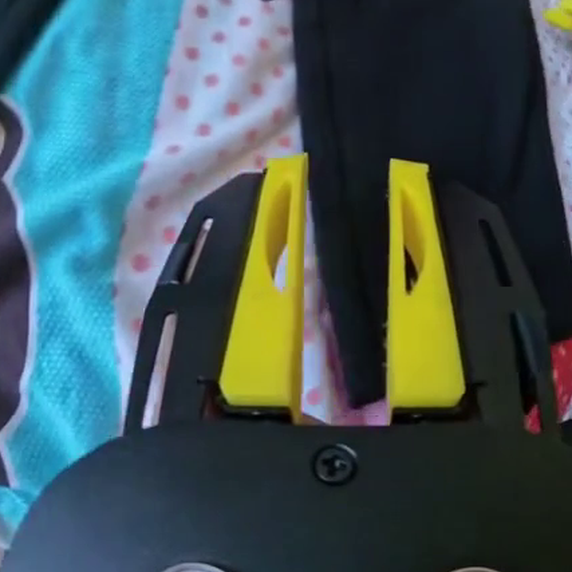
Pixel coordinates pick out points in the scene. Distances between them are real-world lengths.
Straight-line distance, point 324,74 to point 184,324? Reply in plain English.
The Euclidean distance from point 324,74 to point 184,324 measures 183 millimeters.
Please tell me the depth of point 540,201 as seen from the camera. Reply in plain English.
The distance from the camera to point 540,201 comes out to 269 millimeters.
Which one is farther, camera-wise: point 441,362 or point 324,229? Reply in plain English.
Ranking point 441,362 and point 324,229 by depth, the farther comes out as point 324,229.
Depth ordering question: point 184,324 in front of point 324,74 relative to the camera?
yep
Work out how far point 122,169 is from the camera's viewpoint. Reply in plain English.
The depth at point 122,169 is 174 millimeters.
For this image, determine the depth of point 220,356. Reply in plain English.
From the lens, point 220,356 is about 78 millimeters away.
